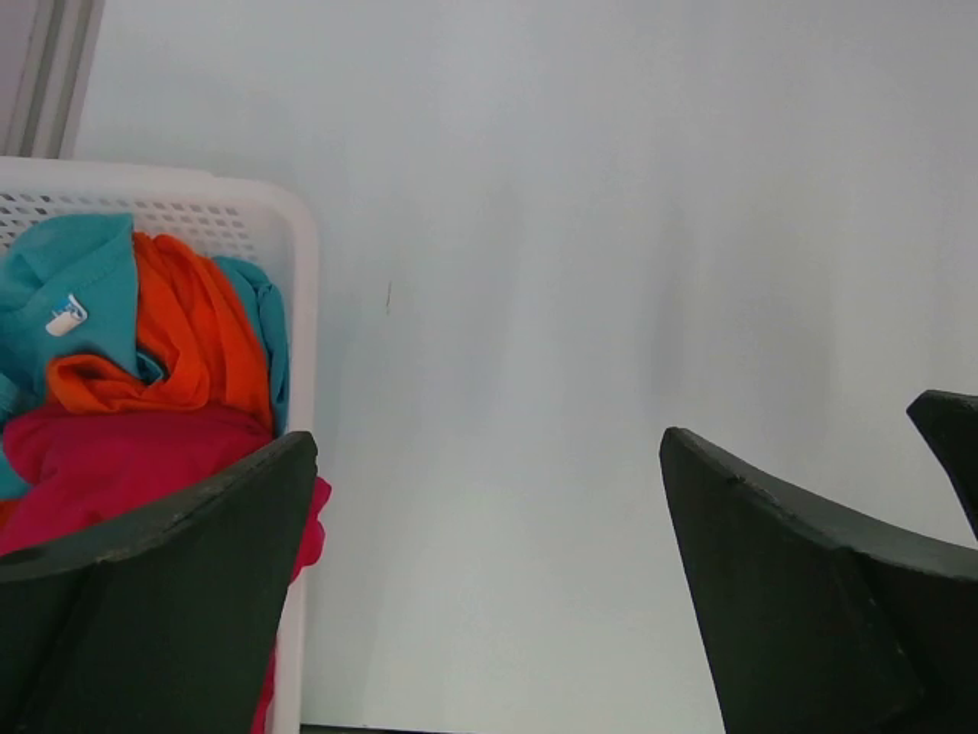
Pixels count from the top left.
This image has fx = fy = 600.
<question>Is more or less of the basket near x=249, y=220 found on the photo's left half than on its right half?
1: more 2: less</question>
<answer>1</answer>
<question>If the camera pans left, will the orange cloth near x=191, y=320 drift toward the middle of the frame?
1: no 2: yes</question>
<answer>2</answer>
